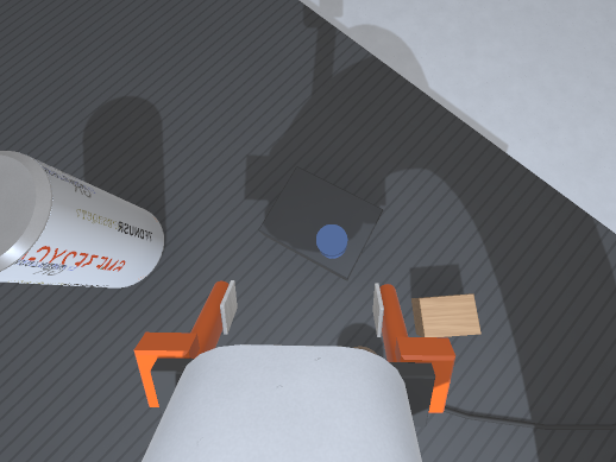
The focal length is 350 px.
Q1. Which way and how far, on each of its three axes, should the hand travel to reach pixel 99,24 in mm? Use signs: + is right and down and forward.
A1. [-223, -130, 260]

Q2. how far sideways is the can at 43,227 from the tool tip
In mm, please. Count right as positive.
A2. -128

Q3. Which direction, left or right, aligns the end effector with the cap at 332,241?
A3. right

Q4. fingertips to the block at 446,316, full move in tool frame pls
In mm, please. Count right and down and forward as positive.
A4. [90, 60, 53]

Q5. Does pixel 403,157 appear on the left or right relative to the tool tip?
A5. right

